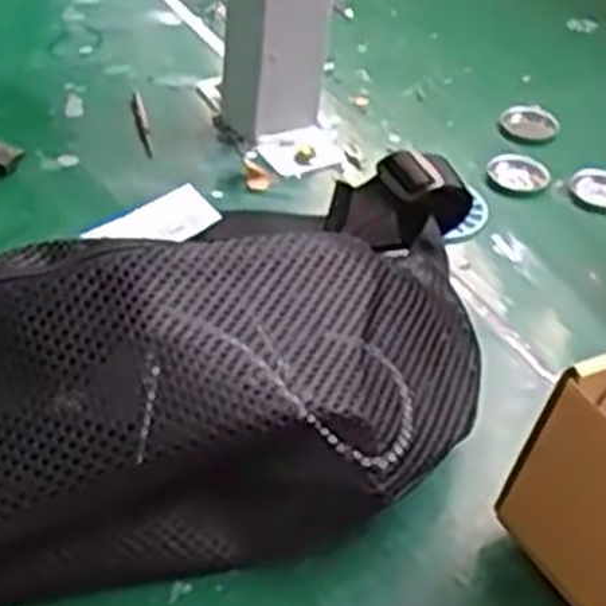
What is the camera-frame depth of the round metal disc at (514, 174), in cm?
56.2
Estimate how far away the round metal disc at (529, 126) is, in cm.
59.8
